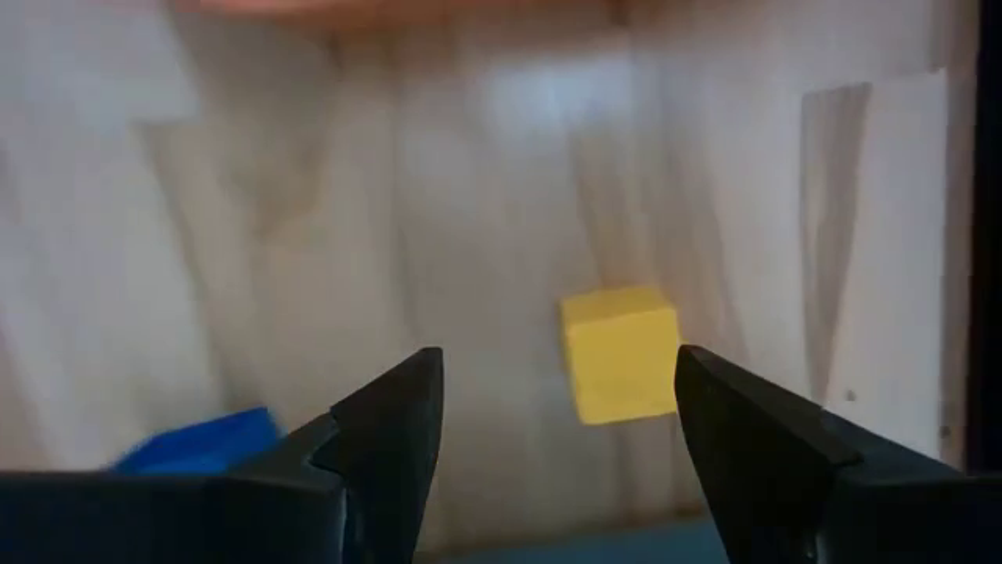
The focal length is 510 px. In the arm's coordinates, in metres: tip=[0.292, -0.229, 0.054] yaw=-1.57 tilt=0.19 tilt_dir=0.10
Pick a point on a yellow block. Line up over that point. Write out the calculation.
Yellow block: pixel (622, 353)
Where the gripper would land: (543, 314)
Gap right in the picture ~ 0.019 m
Gap up in the picture ~ -0.003 m
Picture right, in the arm's axes = (cos(yaw), sin(yaw)) = (cos(-1.57), sin(-1.57)) = (0.001, -1.000)
Picture up, in the arm's axes = (-sin(yaw), cos(yaw)) = (1.000, 0.001)
Move = gap right * picture right + gap up * picture up = 0.019 * (0.001, -1.000) + (-0.003) * (1.000, 0.001) = (-0.003, -0.019) m
Goal = tip + move = (0.292, -0.229) + (-0.003, -0.019) = (0.289, -0.248) m
Length of the move = sqrt((-0.003)**2 + (-0.019)**2) = 0.019 m
Lined up before moving (within 0.02 m)? 0.019 < 0.02, so yes
